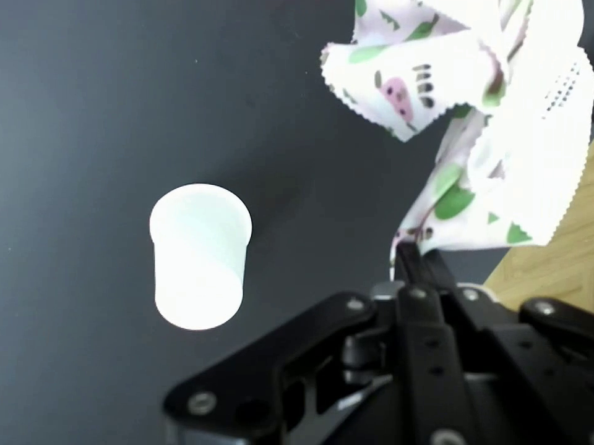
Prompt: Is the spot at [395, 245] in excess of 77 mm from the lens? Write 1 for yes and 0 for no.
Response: 1

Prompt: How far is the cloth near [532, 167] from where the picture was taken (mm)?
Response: 129 mm

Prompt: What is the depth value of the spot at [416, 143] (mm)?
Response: 426 mm

